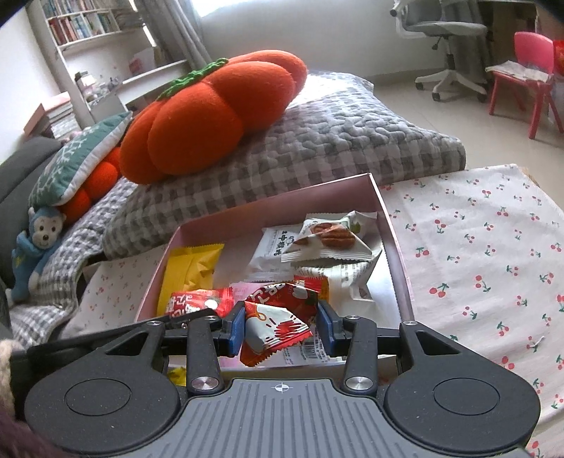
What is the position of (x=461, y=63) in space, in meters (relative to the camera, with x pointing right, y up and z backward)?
(1.206, 1.213, -1.151)

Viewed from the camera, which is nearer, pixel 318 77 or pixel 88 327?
pixel 88 327

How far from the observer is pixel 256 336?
4.58 inches

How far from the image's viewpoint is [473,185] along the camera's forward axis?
252mm

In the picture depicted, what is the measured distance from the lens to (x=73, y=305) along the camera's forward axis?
0.36 metres

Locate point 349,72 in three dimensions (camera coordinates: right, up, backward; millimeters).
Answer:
(520, 1336, -1690)

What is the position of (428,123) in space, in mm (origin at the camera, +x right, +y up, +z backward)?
(726, 597, -1067)

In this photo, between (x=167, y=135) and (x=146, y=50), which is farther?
(x=146, y=50)

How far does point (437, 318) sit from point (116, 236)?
1.597 feet

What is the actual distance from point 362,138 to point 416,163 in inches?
3.04

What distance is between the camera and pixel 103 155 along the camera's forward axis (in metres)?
0.59

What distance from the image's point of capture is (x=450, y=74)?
3.726 ft

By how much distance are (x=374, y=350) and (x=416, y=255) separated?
0.598 ft

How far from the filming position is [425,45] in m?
1.39

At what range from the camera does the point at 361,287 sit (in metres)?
0.18

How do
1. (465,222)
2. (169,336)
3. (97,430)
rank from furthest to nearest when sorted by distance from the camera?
(465,222) > (169,336) > (97,430)

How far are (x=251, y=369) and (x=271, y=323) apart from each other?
59 millimetres

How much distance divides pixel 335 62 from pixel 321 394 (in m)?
2.17

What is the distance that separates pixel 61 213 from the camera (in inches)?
20.61

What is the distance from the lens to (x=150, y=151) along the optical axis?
32.4cm

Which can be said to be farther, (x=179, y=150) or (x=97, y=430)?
(x=179, y=150)

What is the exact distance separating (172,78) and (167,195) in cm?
159.0

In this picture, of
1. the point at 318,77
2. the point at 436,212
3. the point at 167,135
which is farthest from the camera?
the point at 318,77
